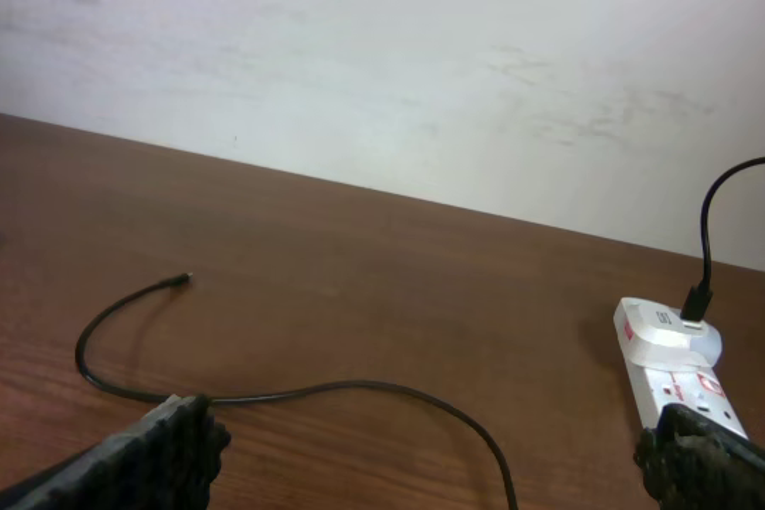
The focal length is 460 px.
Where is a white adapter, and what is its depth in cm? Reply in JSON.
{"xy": [670, 346], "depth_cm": 34.2}
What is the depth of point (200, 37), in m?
0.577
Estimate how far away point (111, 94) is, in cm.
62.9
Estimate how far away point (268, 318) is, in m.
0.372
